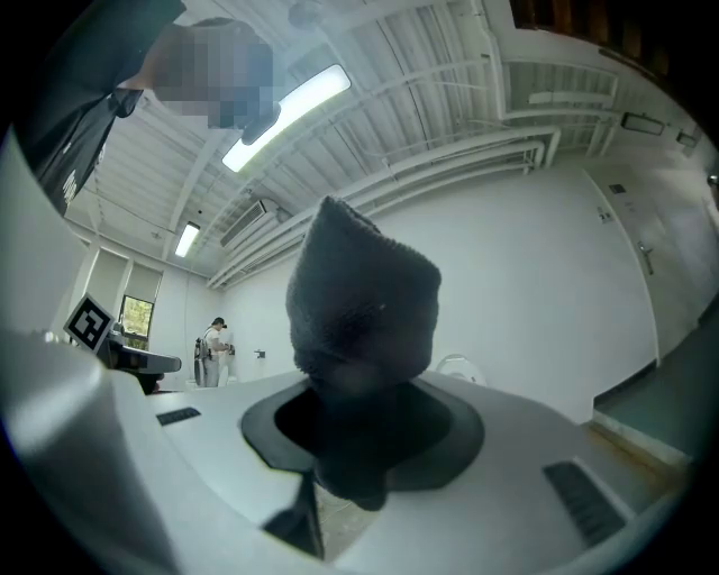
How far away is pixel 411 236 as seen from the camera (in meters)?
1.567

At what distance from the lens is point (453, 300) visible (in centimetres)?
124.6

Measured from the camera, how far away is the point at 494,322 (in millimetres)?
1057

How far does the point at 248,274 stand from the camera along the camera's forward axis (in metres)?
2.801

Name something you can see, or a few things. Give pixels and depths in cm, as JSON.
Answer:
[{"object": "cloth", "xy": [362, 301], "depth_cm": 6.8}]

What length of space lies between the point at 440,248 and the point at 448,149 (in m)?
0.840

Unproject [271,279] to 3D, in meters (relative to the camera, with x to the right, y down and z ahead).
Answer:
(-1.506, -0.072, 2.510)

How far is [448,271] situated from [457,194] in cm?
81.9

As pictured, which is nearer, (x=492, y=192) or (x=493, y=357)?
(x=493, y=357)

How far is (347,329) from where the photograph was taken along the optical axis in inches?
2.70

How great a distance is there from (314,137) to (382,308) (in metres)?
1.821

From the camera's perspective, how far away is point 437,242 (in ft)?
4.702

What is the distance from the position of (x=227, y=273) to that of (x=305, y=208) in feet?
7.170

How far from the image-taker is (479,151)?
108.2 cm

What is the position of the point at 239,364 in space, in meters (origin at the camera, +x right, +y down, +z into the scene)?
(-2.185, 1.404, 2.397)

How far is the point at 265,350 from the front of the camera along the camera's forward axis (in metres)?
2.138

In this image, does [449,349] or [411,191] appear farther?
[411,191]

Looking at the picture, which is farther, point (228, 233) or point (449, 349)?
point (228, 233)
